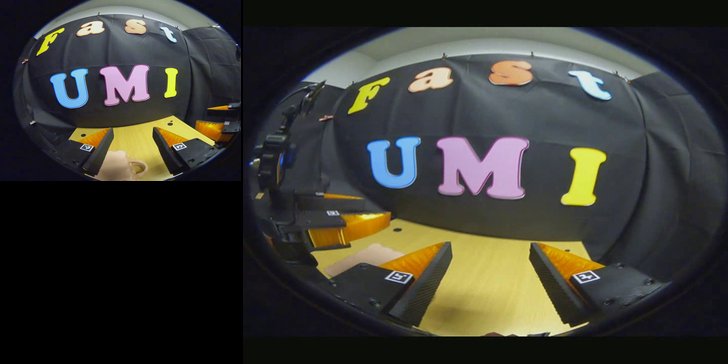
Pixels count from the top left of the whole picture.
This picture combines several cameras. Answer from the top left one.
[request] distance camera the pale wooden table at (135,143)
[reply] 48.0 centimetres.
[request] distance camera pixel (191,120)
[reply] 64.5 centimetres.
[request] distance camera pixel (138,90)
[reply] 60.0 centimetres.
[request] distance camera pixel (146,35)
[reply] 52.1 centimetres.
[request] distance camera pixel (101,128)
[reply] 71.0 centimetres.
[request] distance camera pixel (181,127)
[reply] 49.3 centimetres.
